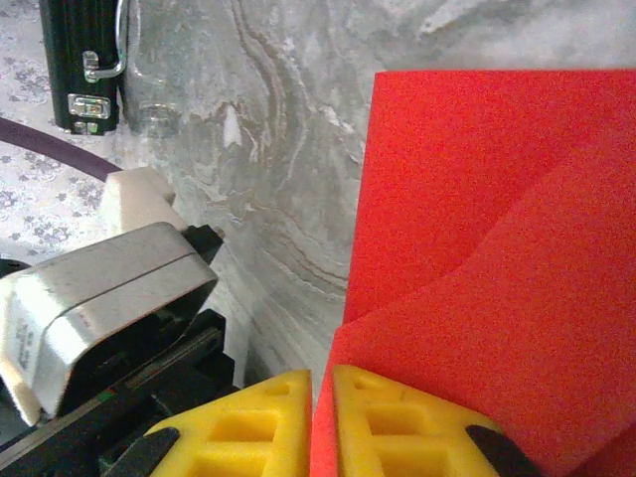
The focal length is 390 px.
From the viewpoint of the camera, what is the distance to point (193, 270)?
0.337 ft

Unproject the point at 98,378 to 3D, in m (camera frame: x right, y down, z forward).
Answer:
(-0.063, 0.040, 0.110)

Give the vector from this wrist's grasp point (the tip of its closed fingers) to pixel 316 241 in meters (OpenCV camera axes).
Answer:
(-0.002, -0.035, 0.024)

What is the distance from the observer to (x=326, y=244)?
0.113 meters

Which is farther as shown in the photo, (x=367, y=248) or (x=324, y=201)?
(x=324, y=201)

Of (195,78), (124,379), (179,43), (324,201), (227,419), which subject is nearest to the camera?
(227,419)

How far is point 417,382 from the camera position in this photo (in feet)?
0.251

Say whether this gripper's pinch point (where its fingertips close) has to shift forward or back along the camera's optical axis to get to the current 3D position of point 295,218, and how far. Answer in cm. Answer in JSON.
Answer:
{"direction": "forward", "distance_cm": 3.3}

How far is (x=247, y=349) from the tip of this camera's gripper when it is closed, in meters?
0.091

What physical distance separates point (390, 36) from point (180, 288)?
0.077 meters

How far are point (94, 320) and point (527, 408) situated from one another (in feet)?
0.273

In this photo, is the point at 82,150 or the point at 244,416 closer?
the point at 244,416

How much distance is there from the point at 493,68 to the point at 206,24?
164mm

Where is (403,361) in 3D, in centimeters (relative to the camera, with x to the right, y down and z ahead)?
(1.7, 2.5, 7.9)

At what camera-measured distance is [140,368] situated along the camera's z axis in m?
0.139

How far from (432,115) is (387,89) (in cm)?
1.4

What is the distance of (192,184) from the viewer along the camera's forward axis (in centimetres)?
23.1

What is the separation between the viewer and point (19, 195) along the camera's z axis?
0.586m

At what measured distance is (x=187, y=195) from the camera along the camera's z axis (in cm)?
24.2

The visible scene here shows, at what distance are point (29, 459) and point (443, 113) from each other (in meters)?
0.137

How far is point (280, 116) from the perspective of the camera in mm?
129

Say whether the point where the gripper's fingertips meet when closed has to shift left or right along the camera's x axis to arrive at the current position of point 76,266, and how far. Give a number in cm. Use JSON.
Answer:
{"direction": "left", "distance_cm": 5.6}

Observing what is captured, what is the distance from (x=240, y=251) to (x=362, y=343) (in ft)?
0.318

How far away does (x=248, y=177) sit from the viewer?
15.7cm

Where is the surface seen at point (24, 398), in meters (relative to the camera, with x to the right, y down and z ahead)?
(-0.089, 0.048, 0.116)

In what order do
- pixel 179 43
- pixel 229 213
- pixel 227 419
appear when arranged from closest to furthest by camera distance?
pixel 227 419 → pixel 229 213 → pixel 179 43
